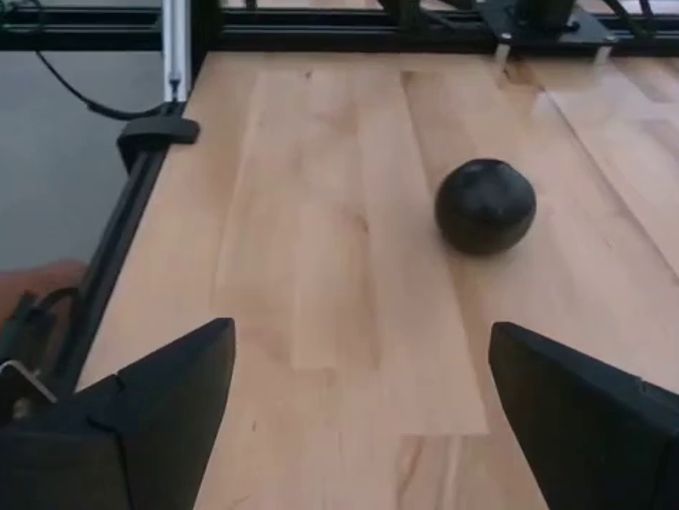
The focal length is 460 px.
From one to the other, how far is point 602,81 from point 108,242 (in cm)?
47.2

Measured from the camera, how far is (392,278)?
27.4 cm

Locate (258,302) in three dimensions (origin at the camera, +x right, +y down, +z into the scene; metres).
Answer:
(-0.045, 0.027, 0.258)

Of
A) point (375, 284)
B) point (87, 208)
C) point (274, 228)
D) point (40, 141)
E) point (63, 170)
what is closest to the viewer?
point (375, 284)

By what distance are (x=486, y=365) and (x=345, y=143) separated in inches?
8.35

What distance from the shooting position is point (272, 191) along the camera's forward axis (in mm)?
326

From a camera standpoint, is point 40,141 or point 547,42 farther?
point 40,141

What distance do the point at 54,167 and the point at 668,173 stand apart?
1.83m

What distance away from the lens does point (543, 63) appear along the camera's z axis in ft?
1.60

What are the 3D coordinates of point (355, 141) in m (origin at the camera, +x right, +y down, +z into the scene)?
(0.012, -0.091, 0.374)

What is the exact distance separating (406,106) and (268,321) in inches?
10.11

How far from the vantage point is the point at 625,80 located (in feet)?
1.53

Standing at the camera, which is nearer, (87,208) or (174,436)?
(174,436)

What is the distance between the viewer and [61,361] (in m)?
0.22

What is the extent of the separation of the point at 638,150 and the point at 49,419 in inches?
17.24

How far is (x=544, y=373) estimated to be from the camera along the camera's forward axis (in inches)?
3.33

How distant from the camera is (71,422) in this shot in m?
0.06

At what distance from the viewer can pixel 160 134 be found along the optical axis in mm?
359

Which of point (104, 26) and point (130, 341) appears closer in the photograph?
point (130, 341)

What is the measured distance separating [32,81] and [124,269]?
7.798ft

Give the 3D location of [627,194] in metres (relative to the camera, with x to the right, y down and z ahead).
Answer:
(0.208, -0.044, 0.337)

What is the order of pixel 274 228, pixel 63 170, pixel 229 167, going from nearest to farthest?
pixel 274 228
pixel 229 167
pixel 63 170

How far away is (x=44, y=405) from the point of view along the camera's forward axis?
18.8cm
